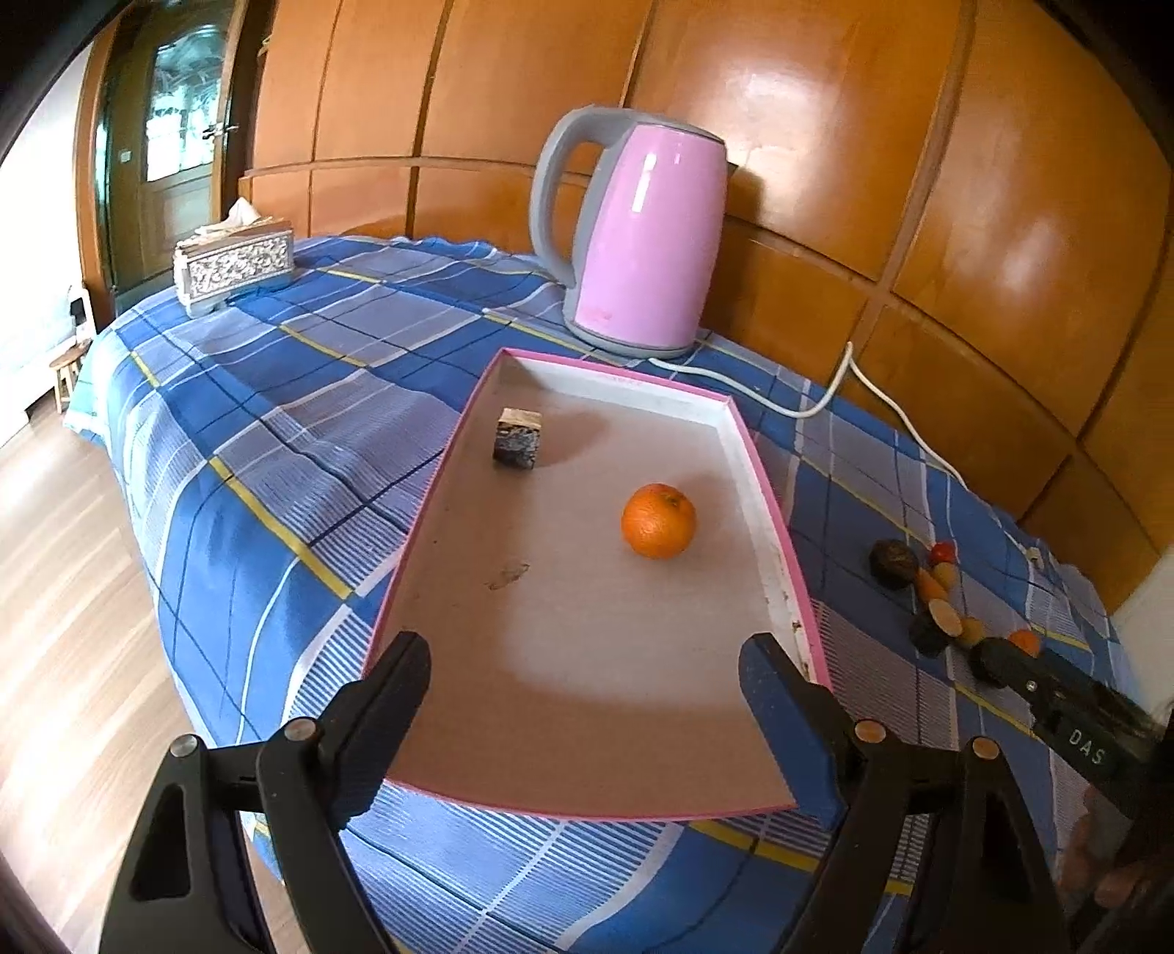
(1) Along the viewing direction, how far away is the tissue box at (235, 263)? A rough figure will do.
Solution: 38 centimetres.
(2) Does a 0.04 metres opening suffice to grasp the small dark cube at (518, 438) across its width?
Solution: Yes.
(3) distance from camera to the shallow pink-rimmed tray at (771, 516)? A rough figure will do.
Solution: 25 centimetres.
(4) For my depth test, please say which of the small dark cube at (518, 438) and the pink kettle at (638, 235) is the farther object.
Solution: The pink kettle.
